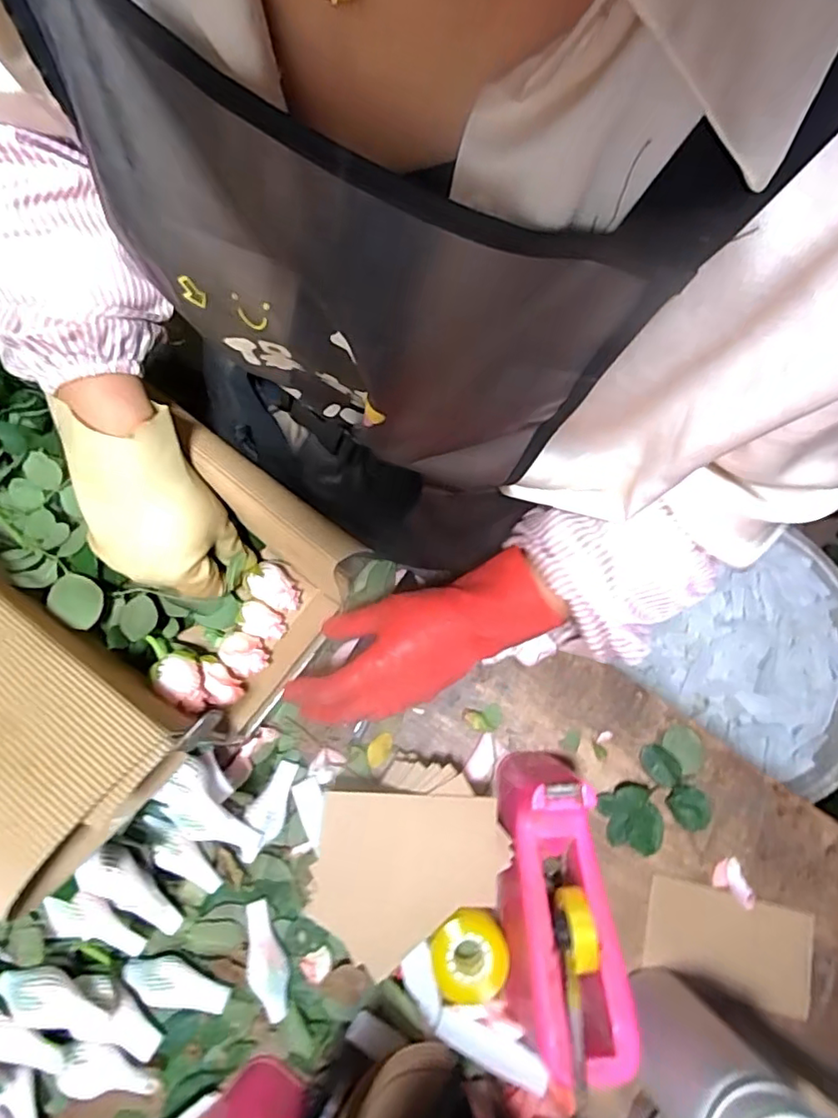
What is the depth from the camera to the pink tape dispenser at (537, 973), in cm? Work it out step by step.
Edge pixels: (528, 751), (594, 1090)
True size parallel to the image plane ≈ 27.0 cm
Size in pixels = √((594 − 528)² + (1090 − 751)²) = 345 px
Focal length ≈ 570 px
Distance from the camera = focal length × true size / size in pixels = 570 × 27.0 / 345 = 44.6 cm
